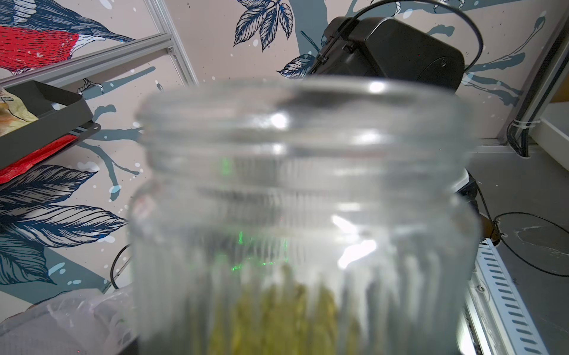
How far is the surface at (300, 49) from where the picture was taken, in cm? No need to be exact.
60 centimetres
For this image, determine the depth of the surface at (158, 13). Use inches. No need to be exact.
24 inches
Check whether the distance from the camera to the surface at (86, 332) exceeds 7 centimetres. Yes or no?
yes
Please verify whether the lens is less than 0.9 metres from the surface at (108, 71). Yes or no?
yes
